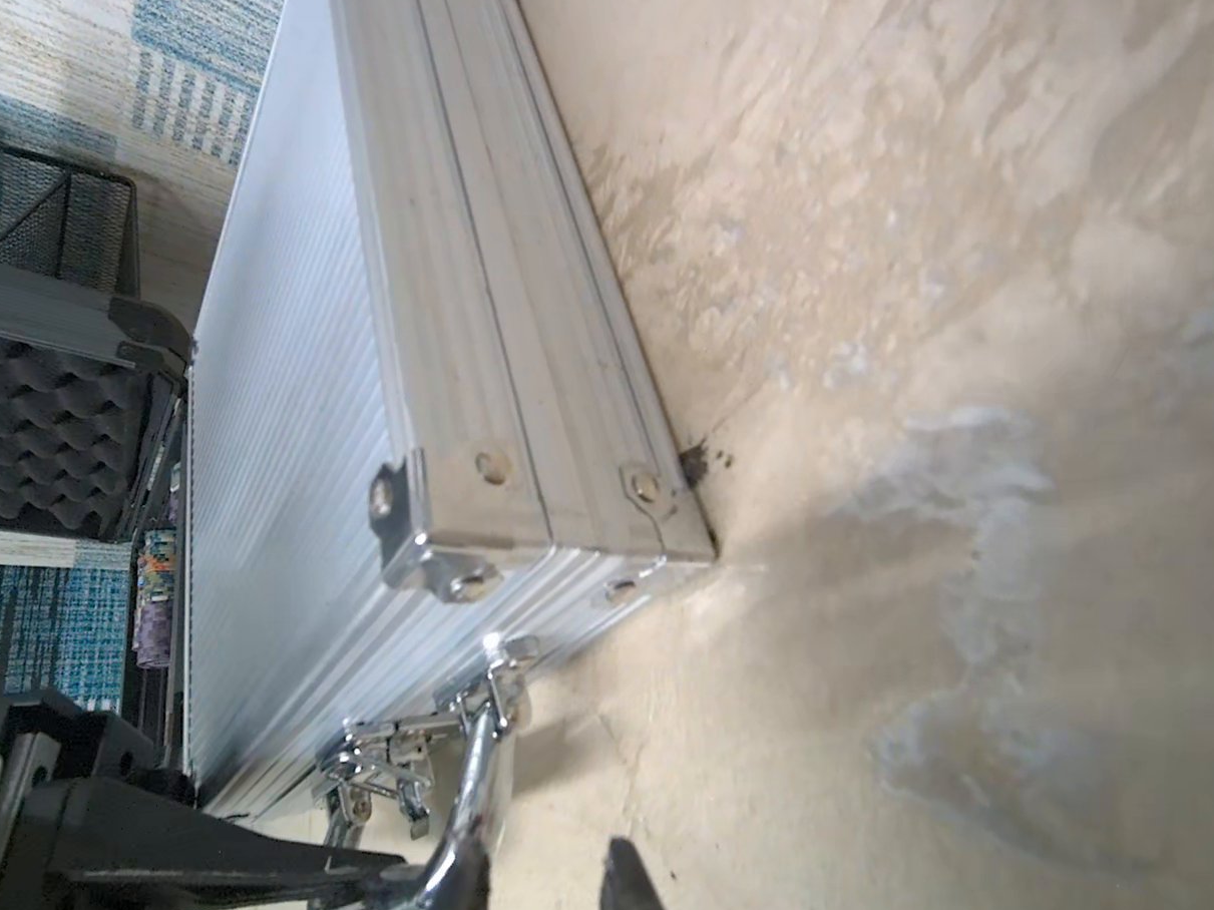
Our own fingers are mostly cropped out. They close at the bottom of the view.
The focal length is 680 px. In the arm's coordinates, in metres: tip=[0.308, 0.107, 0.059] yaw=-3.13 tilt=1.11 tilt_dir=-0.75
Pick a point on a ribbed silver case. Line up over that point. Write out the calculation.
Ribbed silver case: pixel (300, 418)
Spot straight below the gripper: (768, 827)
Offset right in the image: about -0.100 m
Offset up in the image: about 0.086 m
Image right, in the arm's axes = (cos(yaw), sin(yaw)) = (cos(-3.13), sin(-3.13)) = (-1.000, -0.012)
Image up, in the arm's axes = (-sin(yaw), cos(yaw)) = (0.012, -1.000)
Move = offset right * image right + offset up * image up = -0.100 * (-1.000, -0.012) + 0.086 * (0.012, -1.000) = (0.101, -0.085) m
Goal = tip + move = (0.308, 0.107) + (0.101, -0.085) = (0.409, 0.022) m
Length of the move = sqrt(0.101^2 + (-0.085)^2) = 0.132 m
Lined up before the move (within 0.02 m)? 0.132 >= 0.02, so no
